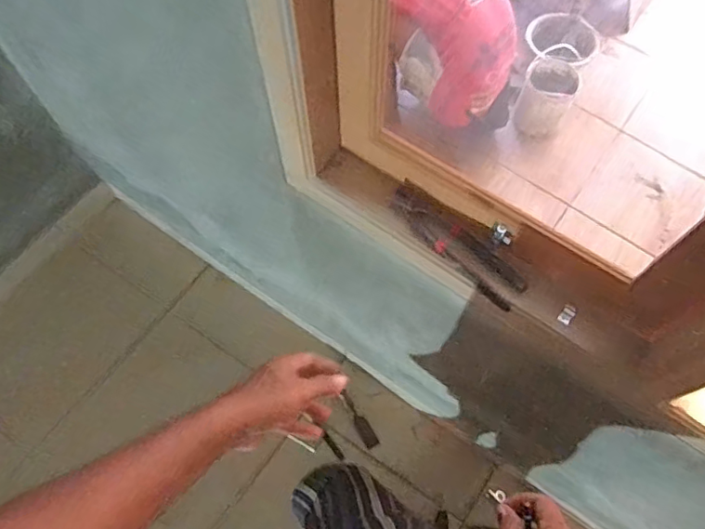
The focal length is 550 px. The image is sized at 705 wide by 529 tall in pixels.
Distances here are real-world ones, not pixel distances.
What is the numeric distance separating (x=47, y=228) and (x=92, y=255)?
0.144 meters

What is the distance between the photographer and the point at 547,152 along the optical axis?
6.443ft

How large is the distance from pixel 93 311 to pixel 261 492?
2.316ft

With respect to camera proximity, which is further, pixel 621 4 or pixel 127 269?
pixel 621 4

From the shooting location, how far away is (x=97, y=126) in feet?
4.262

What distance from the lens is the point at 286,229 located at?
1.161m

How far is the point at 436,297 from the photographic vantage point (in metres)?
0.833

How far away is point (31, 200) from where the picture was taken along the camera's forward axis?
162.7 centimetres

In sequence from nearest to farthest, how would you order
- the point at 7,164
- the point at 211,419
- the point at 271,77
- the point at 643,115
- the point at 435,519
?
the point at 211,419, the point at 271,77, the point at 435,519, the point at 7,164, the point at 643,115

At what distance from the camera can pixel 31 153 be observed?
5.144 ft

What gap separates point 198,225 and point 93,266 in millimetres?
440

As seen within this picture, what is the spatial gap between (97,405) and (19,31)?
945mm

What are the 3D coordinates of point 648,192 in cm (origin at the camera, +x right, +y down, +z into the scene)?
(102.0, -24.1, 185.5)

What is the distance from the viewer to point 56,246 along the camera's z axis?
1.634 metres

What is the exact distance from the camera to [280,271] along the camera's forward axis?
1295 millimetres

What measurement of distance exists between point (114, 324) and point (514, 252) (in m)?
1.283

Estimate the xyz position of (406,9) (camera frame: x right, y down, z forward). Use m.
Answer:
(0.168, -0.754, 1.688)

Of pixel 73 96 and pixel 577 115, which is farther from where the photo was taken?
pixel 577 115

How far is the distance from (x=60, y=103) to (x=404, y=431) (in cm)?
114.9

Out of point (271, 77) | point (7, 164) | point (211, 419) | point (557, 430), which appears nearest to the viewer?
point (211, 419)

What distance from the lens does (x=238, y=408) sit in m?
0.532

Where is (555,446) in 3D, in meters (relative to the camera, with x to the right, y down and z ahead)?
(0.404, 0.361, 1.054)

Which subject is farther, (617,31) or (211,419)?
(617,31)
